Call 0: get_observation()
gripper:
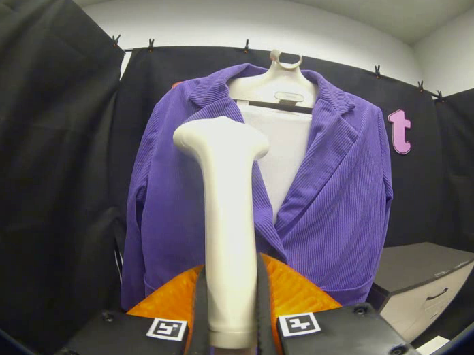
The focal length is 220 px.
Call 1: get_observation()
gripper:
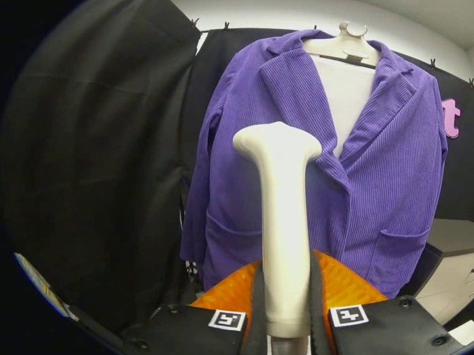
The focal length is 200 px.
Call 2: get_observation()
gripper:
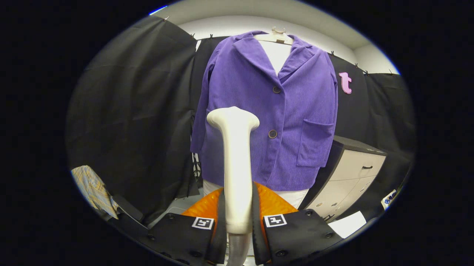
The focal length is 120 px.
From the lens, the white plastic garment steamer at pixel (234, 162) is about 127 mm away.
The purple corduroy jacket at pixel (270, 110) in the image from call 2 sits 293 mm from the camera.
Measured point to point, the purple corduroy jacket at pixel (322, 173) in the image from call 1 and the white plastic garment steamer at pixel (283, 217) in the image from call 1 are 151 mm apart.
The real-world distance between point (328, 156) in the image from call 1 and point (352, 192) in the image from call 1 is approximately 69 mm.
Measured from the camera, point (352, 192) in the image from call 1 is 239 mm away.
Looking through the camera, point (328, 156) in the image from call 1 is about 232 mm away.
